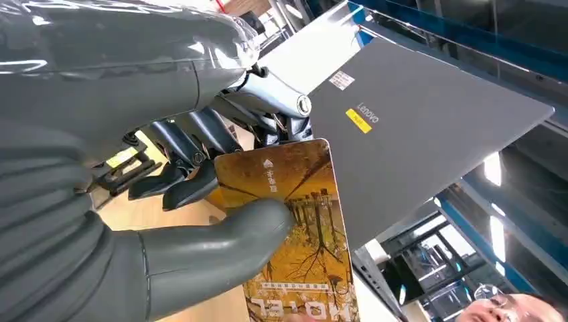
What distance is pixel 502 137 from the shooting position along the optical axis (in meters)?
0.282
